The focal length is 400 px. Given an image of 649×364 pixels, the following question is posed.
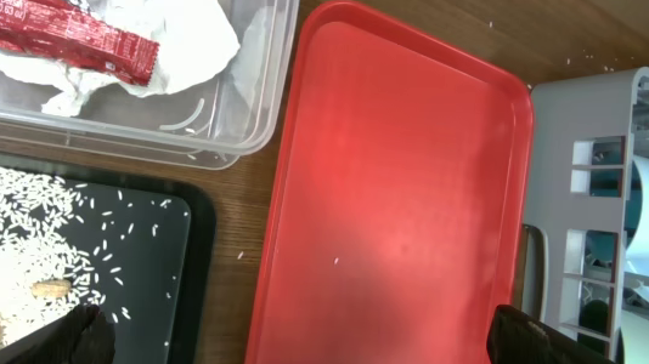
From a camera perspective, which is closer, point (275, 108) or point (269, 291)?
point (275, 108)

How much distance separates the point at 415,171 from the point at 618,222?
20.1 cm

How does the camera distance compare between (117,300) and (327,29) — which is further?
(327,29)

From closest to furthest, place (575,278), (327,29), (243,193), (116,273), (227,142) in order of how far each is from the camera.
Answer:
(227,142)
(116,273)
(243,193)
(327,29)
(575,278)

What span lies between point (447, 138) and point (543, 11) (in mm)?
232

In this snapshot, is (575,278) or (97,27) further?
(575,278)

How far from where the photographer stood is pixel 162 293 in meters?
0.275

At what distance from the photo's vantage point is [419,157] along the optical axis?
39.4 centimetres

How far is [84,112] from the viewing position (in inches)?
9.89

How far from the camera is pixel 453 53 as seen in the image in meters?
0.402

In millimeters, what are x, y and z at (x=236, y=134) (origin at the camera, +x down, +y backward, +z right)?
(-26, -215, -49)

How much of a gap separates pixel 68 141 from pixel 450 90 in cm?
34.7

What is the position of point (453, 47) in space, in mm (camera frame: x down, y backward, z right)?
(-133, -399, 127)

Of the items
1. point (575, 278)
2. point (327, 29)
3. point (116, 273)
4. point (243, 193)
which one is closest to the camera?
point (116, 273)

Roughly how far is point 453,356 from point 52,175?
402 mm

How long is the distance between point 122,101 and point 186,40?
0.061m

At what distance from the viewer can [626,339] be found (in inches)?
15.77

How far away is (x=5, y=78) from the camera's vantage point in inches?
9.03

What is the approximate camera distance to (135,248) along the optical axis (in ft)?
0.875

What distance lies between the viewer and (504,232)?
0.450 metres

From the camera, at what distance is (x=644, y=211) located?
1.243 feet

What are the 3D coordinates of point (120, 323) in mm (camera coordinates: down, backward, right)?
(98, -262, -141)

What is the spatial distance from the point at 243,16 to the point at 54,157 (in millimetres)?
163
